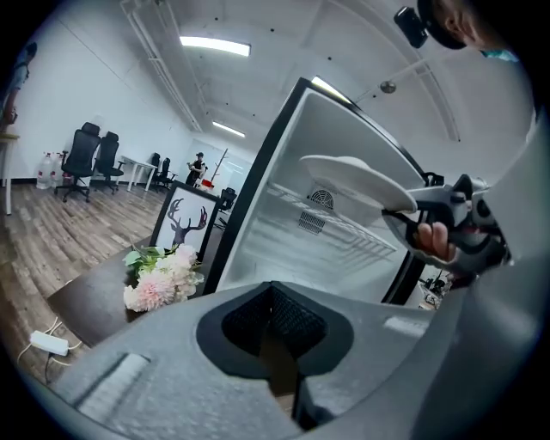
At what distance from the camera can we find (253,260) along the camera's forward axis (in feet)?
1.228

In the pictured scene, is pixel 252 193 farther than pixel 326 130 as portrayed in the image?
No

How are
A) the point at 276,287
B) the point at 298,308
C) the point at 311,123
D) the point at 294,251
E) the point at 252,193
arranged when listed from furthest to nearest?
the point at 294,251 > the point at 311,123 > the point at 252,193 > the point at 276,287 > the point at 298,308

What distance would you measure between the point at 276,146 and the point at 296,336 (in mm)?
224

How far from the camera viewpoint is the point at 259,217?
399 millimetres

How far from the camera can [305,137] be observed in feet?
1.039

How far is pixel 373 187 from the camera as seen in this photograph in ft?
0.367

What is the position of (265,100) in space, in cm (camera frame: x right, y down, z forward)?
(-22.0, -335.6, 289.2)

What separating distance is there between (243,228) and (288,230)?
0.787 ft

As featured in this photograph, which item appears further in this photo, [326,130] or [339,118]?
[326,130]

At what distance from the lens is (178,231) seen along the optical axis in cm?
30.7

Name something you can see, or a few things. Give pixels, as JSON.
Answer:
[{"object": "plate", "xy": [352, 179]}]

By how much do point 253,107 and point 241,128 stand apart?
40.69 inches

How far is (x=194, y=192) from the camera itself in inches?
13.27

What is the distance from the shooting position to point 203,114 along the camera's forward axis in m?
3.925

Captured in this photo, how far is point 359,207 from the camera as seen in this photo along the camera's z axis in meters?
0.424

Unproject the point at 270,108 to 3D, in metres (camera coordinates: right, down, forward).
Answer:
(-0.106, -3.302, 3.187)

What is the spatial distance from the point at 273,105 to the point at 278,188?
4266 mm
